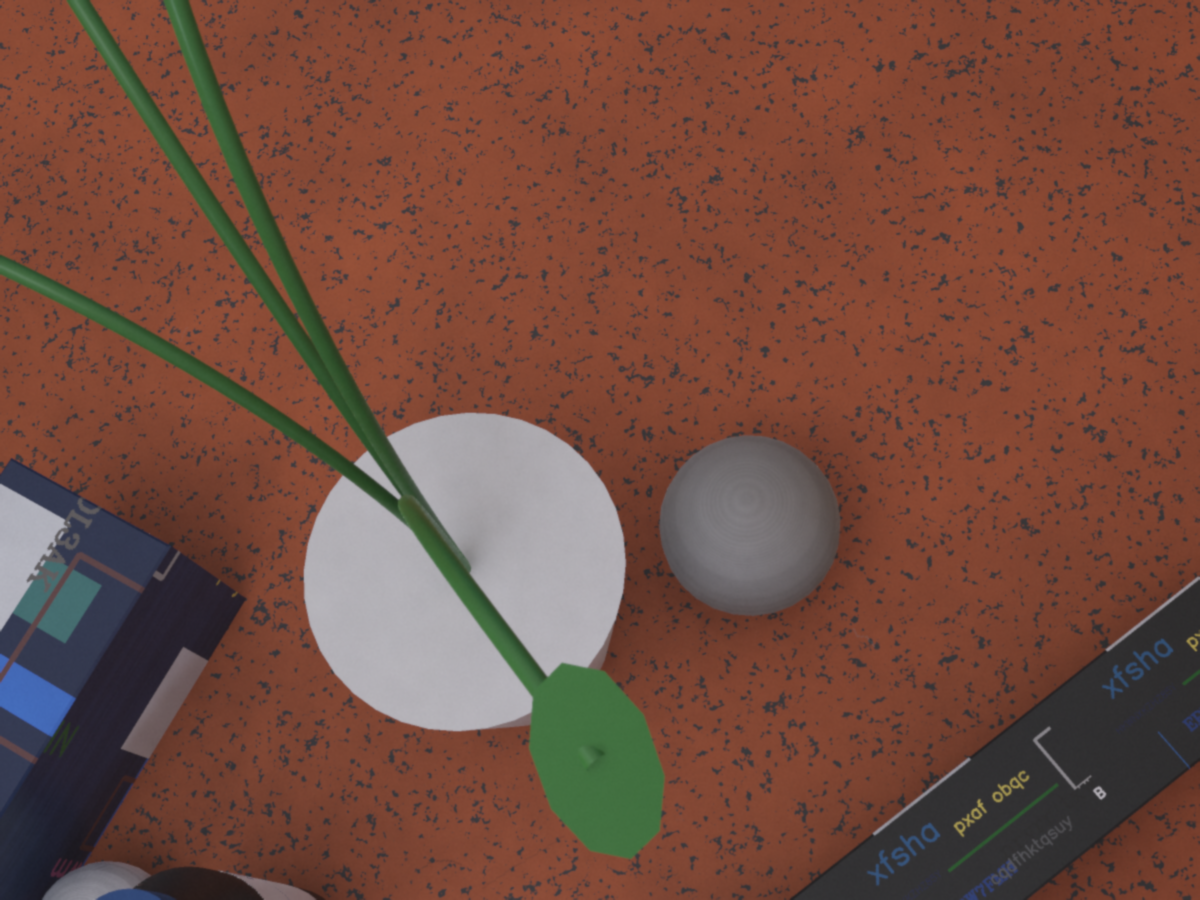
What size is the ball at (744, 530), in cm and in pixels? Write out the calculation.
Real size: about 5.5 cm
Opposite edges: (686, 589), (813, 462)
Apparent size = sqrt((813 - 686)^2 + (589 - 462)^2) = 180 px
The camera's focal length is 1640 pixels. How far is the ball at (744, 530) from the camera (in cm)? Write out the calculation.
Depth = focal length * real size / apparent size = 1640 * 5.5 / 180 = 50.1 cm
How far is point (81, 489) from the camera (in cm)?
58.0
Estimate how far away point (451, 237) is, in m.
0.59
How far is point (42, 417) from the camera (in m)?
0.59
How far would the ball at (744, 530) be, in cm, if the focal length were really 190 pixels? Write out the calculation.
Depth = focal length * real size / apparent size = 190 * 5.5 / 180 = 5.8 cm
